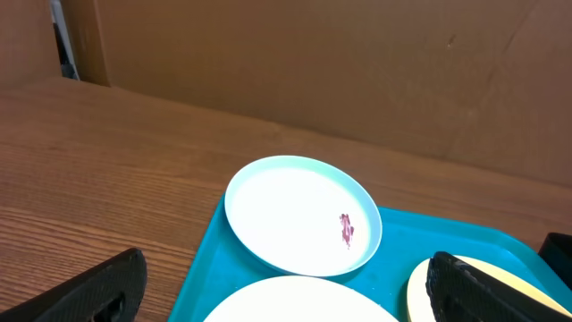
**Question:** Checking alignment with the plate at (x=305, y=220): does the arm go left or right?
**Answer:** right

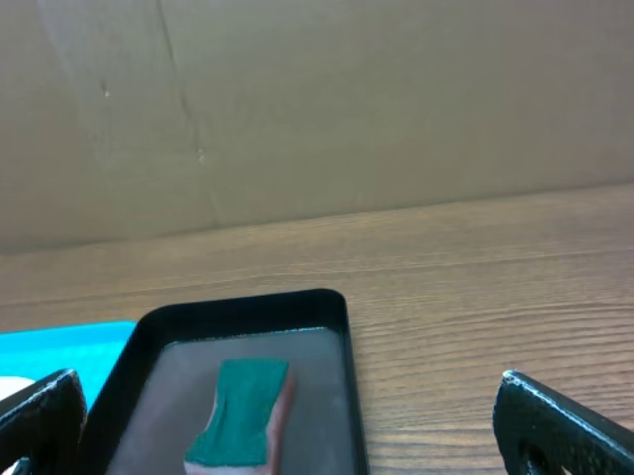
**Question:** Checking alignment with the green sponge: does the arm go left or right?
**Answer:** left

